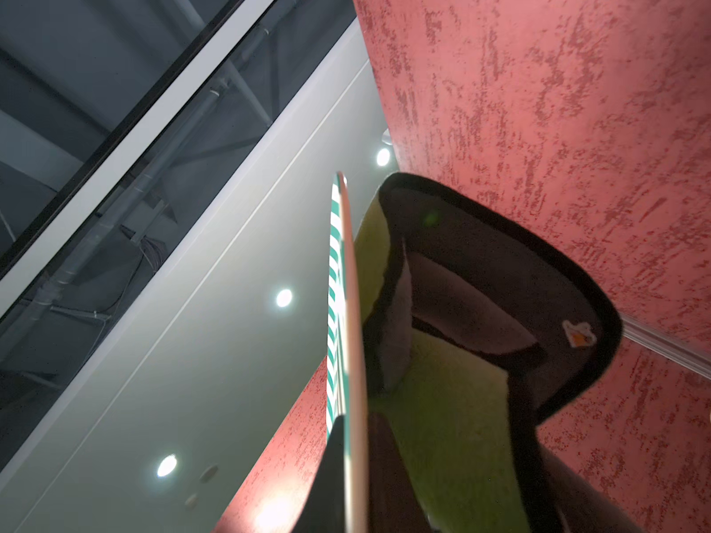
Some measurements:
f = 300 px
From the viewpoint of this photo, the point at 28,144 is 1.2 m away.
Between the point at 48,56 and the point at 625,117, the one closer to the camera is the point at 625,117.
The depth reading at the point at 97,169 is 1.2 m.
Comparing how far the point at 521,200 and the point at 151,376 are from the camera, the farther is the point at 151,376.
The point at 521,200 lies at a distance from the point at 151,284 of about 1.8 m.
